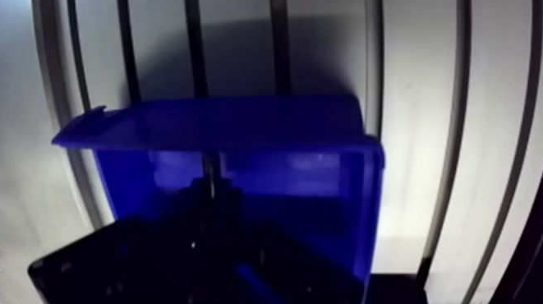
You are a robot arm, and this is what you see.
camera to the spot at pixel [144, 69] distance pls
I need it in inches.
7.2 in
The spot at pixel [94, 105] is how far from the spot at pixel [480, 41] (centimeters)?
25.3 cm
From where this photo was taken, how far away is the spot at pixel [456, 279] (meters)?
0.196 m
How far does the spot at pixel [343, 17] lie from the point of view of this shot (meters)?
0.148 m
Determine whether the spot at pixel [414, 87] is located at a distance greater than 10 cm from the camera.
yes
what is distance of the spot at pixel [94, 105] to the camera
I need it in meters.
0.204 m
